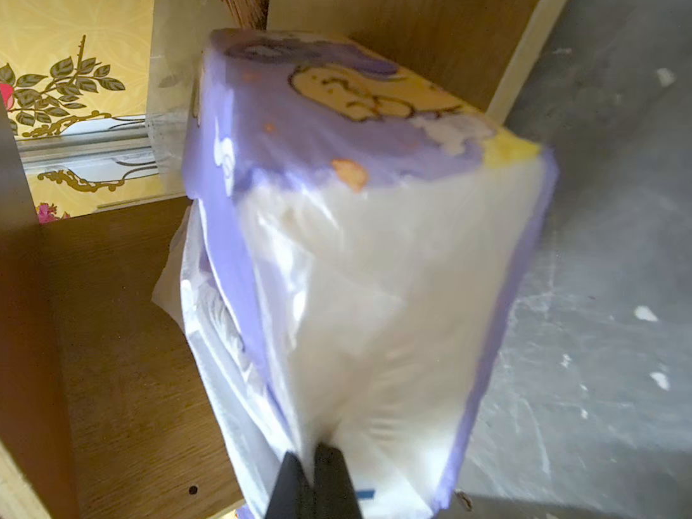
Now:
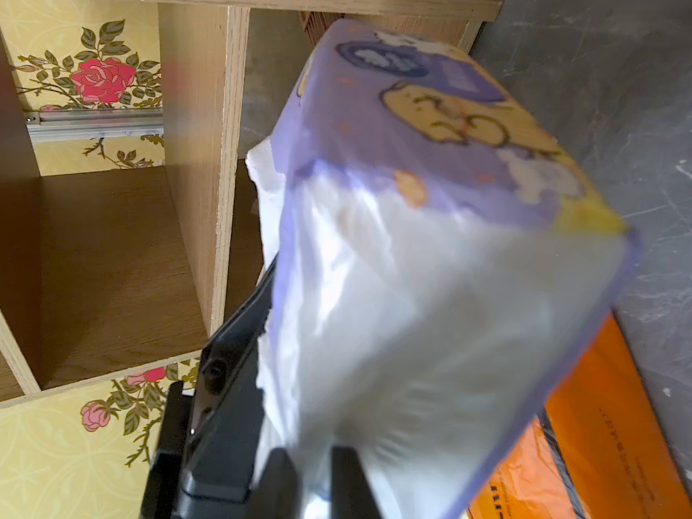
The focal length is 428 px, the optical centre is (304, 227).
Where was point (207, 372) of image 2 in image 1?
moved
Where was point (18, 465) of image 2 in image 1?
out of view
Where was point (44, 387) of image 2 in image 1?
out of view
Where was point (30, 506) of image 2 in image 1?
out of view
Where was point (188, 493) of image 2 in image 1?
moved
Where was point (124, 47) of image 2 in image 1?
out of view
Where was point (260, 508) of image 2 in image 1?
on the gripper
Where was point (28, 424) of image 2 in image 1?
out of view
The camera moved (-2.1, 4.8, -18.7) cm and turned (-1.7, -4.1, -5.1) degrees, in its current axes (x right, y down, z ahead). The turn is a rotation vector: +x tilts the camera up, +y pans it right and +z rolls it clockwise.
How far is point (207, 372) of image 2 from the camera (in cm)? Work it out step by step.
Match in image 1: it moved, so can't triangulate
Estimated depth ≈ 16.4 cm
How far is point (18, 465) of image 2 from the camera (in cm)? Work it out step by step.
Match in image 1: out of view, so can't triangulate
Estimated depth ≈ 67.6 cm
